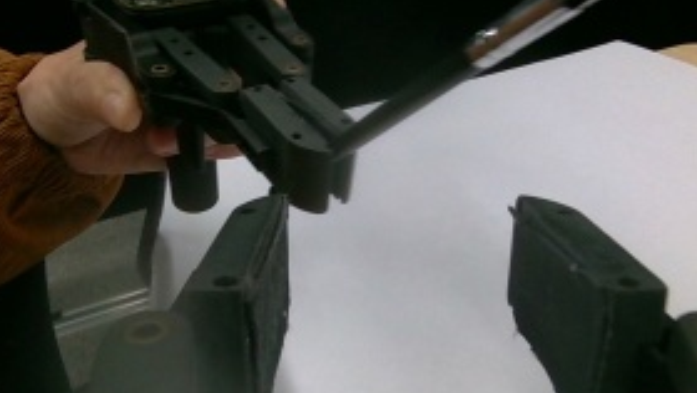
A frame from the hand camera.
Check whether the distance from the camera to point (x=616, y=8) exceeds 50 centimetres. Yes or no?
yes

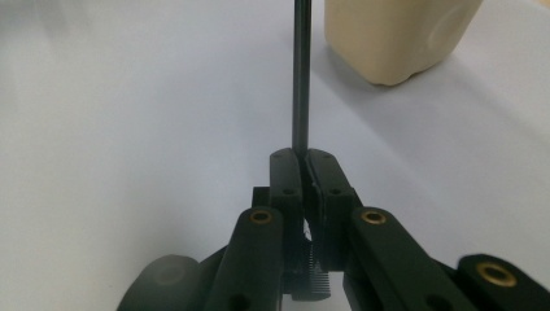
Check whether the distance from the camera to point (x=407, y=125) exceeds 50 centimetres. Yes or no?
no

